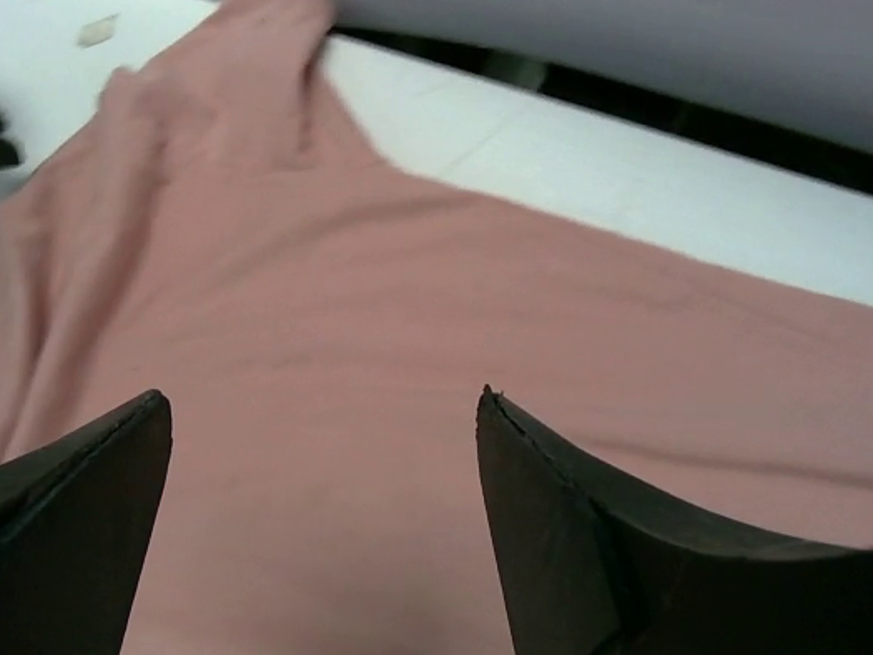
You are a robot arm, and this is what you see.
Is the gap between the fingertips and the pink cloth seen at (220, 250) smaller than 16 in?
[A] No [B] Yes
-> B
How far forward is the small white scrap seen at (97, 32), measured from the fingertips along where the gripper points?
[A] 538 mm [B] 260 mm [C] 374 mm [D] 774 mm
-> C
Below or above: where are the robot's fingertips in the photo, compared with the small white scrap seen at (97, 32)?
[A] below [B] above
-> A
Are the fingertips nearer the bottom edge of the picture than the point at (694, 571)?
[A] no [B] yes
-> A
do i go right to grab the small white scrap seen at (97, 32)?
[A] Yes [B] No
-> B
